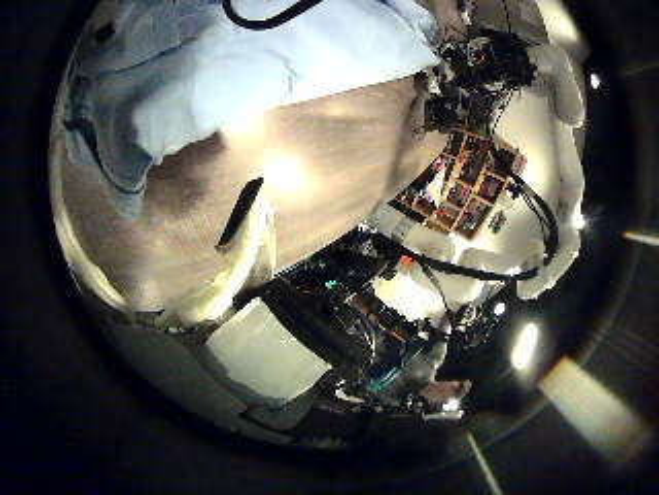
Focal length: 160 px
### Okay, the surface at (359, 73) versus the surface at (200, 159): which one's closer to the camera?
Of the surface at (359, 73) and the surface at (200, 159), nearest the camera position is the surface at (200, 159).

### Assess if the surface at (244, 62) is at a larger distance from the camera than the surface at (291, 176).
no

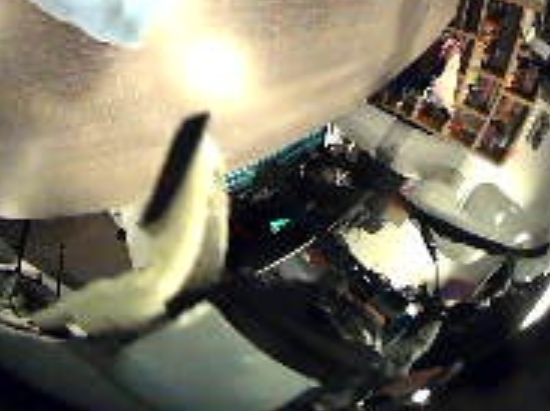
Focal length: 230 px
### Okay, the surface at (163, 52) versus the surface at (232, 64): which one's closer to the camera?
Of the surface at (163, 52) and the surface at (232, 64), nearest the camera position is the surface at (163, 52).

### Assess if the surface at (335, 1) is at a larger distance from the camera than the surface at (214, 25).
yes

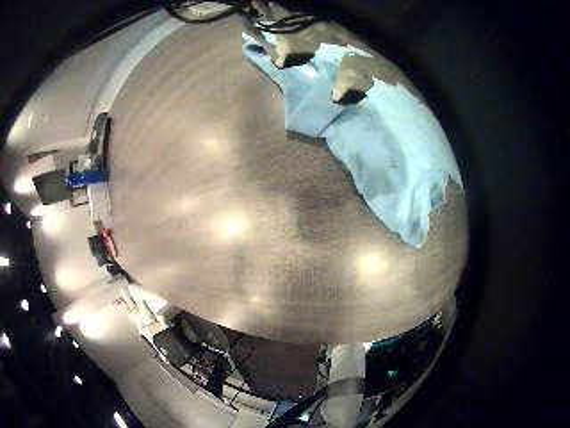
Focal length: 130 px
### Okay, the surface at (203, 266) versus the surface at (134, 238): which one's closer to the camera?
Of the surface at (203, 266) and the surface at (134, 238), nearest the camera position is the surface at (203, 266).

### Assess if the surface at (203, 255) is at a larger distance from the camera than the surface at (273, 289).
yes

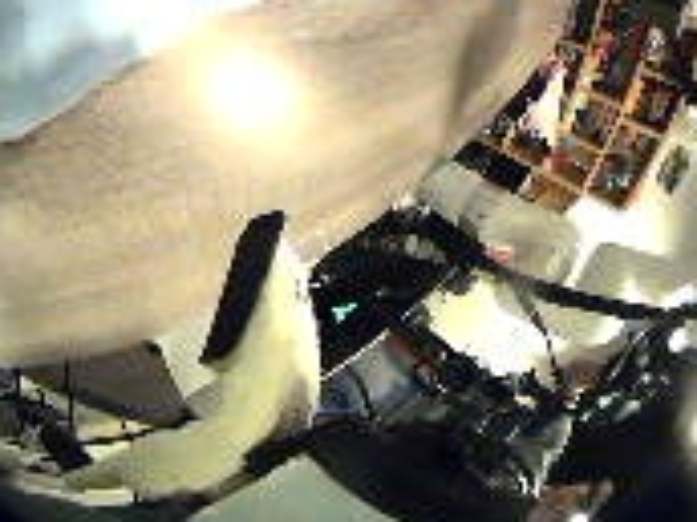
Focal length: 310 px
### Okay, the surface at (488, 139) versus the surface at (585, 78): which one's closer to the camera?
Of the surface at (488, 139) and the surface at (585, 78), nearest the camera position is the surface at (585, 78).

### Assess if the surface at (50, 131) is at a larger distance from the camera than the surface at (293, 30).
no

